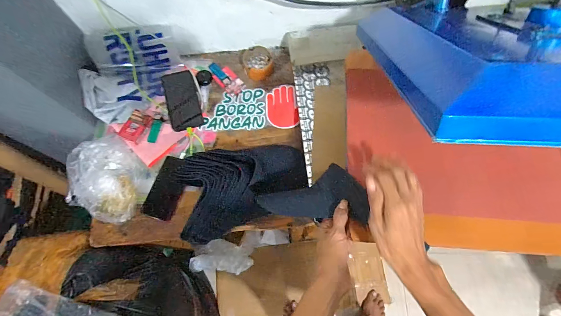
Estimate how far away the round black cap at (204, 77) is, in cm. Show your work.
Edges: (195, 78), (213, 78)
Physical span across the view ≈ 4.8 cm
Span in pixels = 213 - 195 = 18 px
Focal length ≈ 270 px
Depth = focal length · physical span / span in pixels = 270 · 4.8 / 18 = 72.0 cm
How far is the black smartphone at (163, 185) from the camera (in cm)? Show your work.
Edges: (182, 159), (154, 218)
Physical span across the view ≈ 15.6 cm
Span in pixels = √((182 - 154)² + (218 - 159)²) = 65 px
Depth = focal length · physical span / span in pixels = 270 · 15.6 / 65 = 64.8 cm
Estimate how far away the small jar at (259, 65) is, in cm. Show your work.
Edges: (257, 45), (257, 81)
Physical span across the view ≈ 10.1 cm
Span in pixels = 81 - 45 = 36 px
Depth = focal length · physical span / span in pixels = 270 · 10.1 / 36 = 75.8 cm
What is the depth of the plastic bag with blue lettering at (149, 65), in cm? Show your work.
Edges: (79, 69), (185, 69)
Physical span across the view ≈ 28.4 cm
Span in pixels = 185 - 79 = 106 px
Depth = focal length · physical span / span in pixels = 270 · 28.4 / 106 = 72.3 cm
